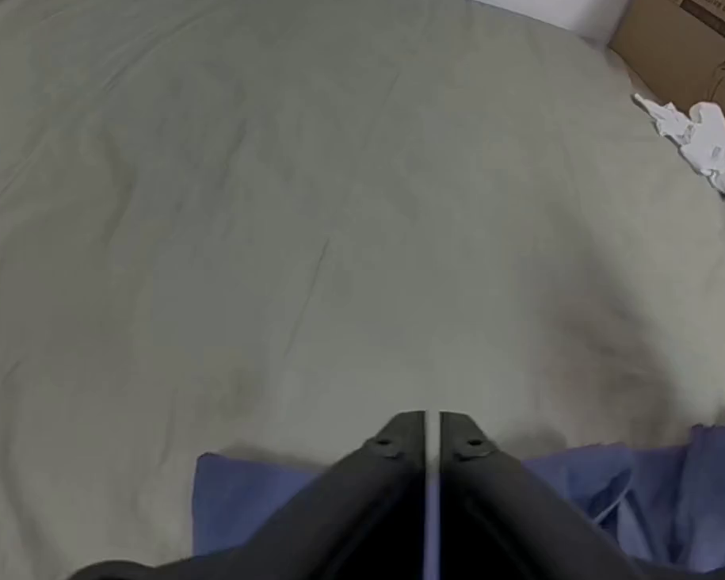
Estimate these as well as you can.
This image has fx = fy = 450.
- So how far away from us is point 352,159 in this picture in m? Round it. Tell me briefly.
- Looks like 0.38 m.
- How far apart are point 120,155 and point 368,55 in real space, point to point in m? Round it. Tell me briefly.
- Roughly 0.34 m in a straight line.
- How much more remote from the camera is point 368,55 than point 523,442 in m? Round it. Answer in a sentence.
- That's about 0.28 m.
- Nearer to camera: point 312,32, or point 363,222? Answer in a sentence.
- Point 363,222 is closer to the camera.
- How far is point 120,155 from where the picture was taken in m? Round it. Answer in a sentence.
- Its depth is about 0.33 m.
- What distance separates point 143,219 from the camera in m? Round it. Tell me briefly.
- About 0.29 m from the camera.
